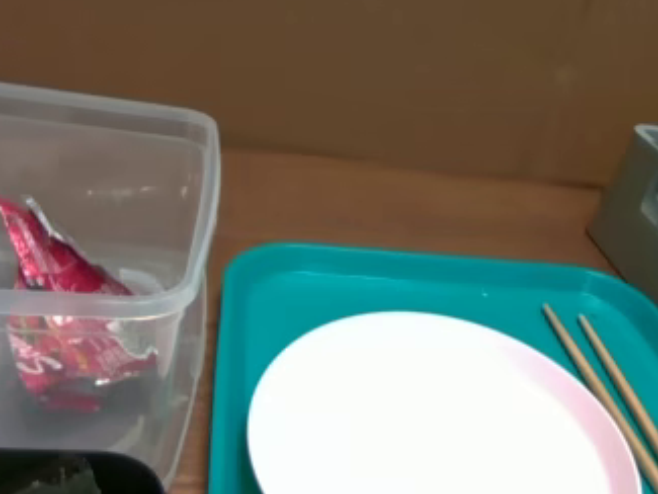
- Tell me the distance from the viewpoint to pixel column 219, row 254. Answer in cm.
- Somewhere near 45.7 centimeters.
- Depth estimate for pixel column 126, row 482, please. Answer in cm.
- Depth: 24.9 centimeters.
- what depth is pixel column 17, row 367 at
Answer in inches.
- 9.5 inches or so.
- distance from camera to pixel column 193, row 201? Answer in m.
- Roughly 0.346 meters from the viewpoint.
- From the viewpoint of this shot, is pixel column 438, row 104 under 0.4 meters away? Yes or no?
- no
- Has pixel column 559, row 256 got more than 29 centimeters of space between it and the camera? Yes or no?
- yes
